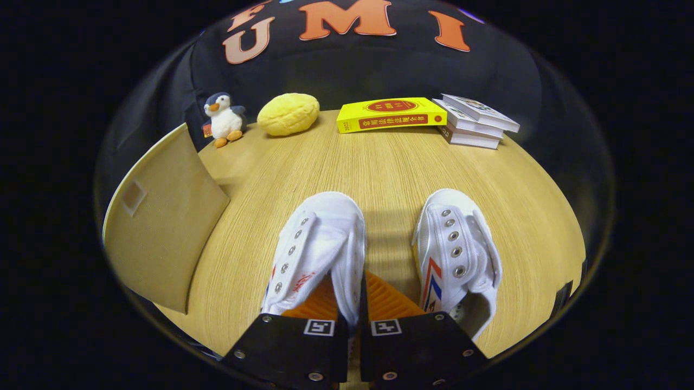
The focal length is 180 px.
### What is the true 3D distance from the yellow book near x=390, y=114 to the lumpy yellow cushion near x=288, y=114?
A: 4.6 inches
B: 9.3 inches
B

### Estimate how far from the lens the penguin plush near x=225, y=119 is.
A: 8.2 inches
B: 15.4 inches
C: 4.4 inches
B

### The table near x=379, y=168: more than 20 inches from the lens or not?
A: No
B: Yes
A

### If I'm looking through this camera, how far away is the lumpy yellow cushion near x=288, y=114?
A: 9.4 inches
B: 29.5 inches
C: 13.8 inches
D: 20.2 inches
C

### Estimate the distance between the camera and the spot at x=306, y=109.
A: 7.3 inches
B: 27.6 inches
C: 14.2 inches
C

